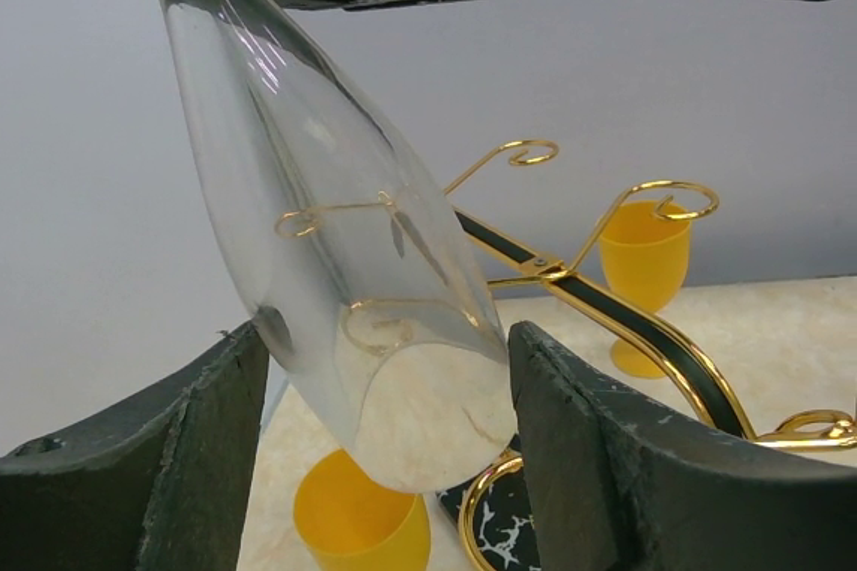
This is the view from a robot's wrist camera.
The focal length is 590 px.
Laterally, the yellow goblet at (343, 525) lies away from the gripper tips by 3.2 cm left.
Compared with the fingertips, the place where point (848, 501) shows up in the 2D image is lower.
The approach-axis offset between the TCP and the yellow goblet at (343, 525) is 4.0 cm.
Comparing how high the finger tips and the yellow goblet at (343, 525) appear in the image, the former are higher.
